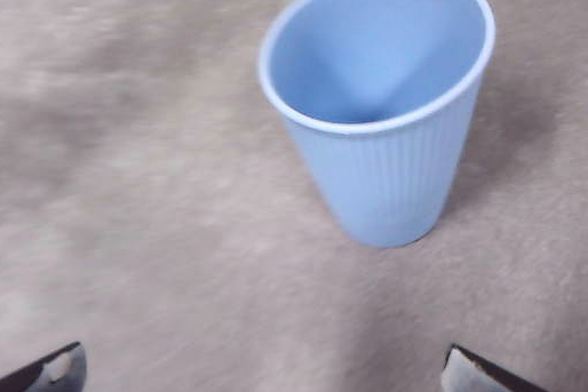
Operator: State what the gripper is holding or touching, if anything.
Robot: The gripper isn't holding or touching anything.
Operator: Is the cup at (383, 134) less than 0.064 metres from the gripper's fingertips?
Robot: Nope.
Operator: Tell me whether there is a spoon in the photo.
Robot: No, there isn't.
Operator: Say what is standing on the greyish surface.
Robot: A light blue cup.
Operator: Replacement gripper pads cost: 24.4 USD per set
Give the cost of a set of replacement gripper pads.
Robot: A set of replacement gripper pads costs 24.4 USD.
